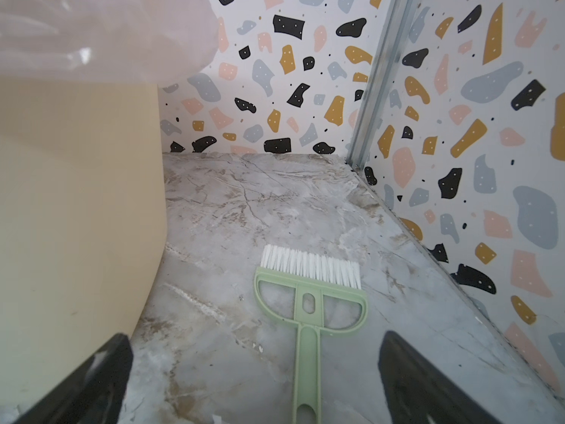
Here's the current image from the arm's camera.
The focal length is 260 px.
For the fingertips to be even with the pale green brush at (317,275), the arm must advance 14.3 cm.
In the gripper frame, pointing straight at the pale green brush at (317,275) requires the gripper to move down.
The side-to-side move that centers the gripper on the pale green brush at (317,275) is 6.8 cm to the right.
